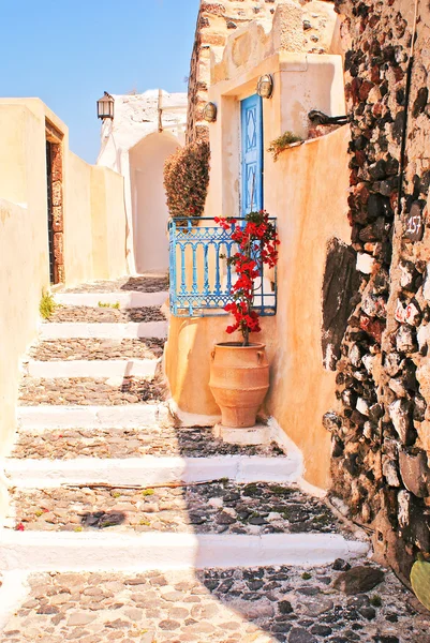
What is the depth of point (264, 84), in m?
7.359
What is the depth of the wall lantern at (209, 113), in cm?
900.0
